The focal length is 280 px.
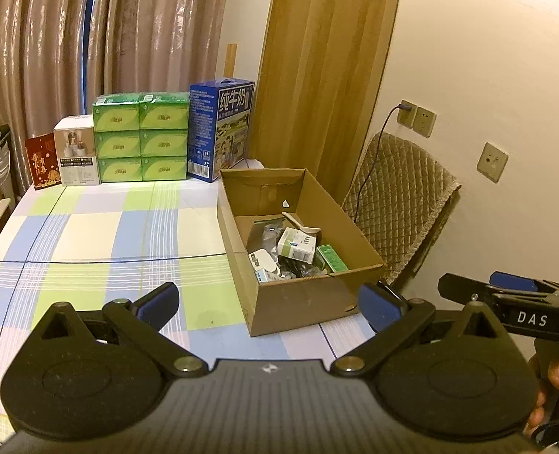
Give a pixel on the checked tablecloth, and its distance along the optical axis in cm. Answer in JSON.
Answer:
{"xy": [90, 234], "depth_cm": 51.8}

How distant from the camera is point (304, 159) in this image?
1.044 metres

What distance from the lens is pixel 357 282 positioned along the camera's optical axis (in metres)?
0.412

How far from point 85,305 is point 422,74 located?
44.82 inches

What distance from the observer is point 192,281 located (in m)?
0.489

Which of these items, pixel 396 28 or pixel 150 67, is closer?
pixel 396 28

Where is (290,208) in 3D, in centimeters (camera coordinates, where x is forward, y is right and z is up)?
(71.4, 2.8, 4.7)

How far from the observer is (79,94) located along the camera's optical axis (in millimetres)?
1131

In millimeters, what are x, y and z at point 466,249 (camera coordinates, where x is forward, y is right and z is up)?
(717, 582, -75)

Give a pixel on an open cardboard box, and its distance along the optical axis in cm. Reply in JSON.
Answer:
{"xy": [297, 301], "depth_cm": 38.9}

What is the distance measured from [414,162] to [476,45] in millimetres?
464

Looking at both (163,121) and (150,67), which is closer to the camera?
(163,121)

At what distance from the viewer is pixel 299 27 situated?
2.346ft

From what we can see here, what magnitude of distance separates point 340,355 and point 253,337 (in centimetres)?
14.5

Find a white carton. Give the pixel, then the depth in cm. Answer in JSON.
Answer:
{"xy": [297, 245], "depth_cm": 52.9}

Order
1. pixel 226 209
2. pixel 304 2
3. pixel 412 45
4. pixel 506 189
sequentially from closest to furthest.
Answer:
pixel 226 209 < pixel 506 189 < pixel 304 2 < pixel 412 45

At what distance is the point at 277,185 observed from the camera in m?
0.651

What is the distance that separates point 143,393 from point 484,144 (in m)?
0.885

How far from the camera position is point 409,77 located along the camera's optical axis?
81.7 cm

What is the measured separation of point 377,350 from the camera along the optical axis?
0.220 feet
